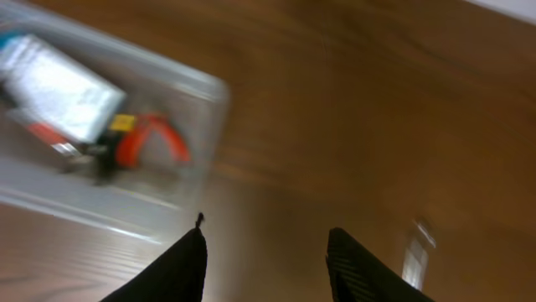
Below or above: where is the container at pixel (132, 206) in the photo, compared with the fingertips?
Above
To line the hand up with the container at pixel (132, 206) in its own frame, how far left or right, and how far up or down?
Left: 0.183 m, then down: 0.153 m
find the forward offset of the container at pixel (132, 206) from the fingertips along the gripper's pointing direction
About 0.231 m
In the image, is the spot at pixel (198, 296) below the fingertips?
Yes
